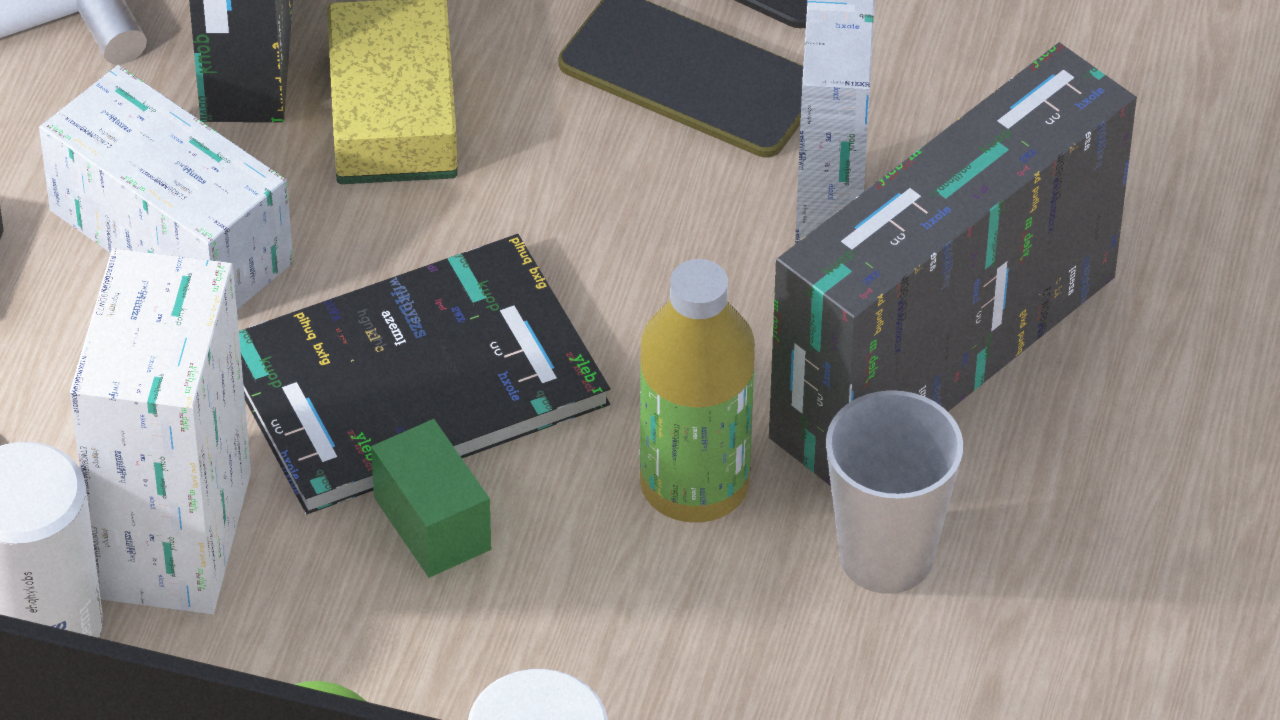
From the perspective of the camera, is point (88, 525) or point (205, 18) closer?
point (88, 525)

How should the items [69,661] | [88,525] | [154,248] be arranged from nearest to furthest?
[69,661], [88,525], [154,248]

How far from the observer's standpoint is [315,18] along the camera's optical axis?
2968mm

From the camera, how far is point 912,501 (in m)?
2.626

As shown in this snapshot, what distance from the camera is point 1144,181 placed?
289.1 centimetres

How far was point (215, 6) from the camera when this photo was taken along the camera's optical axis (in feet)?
9.315

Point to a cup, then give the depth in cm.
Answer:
(891,486), 271.3 cm

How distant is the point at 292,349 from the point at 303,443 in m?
0.067

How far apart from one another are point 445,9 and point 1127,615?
550 millimetres

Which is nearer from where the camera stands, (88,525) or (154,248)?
(88,525)

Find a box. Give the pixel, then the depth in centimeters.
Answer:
(164,183), 278.9 centimeters

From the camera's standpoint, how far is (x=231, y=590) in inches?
106.42

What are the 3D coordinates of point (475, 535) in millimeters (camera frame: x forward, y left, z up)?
(2704, 88, -94)

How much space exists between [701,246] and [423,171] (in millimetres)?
166

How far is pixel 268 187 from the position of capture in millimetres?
2788

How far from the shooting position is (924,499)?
8.626 feet

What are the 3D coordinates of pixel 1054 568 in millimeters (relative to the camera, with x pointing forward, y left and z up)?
(2715, -223, -112)

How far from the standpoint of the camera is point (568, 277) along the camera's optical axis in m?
2.843

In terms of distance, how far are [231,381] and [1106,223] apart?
1.639 feet
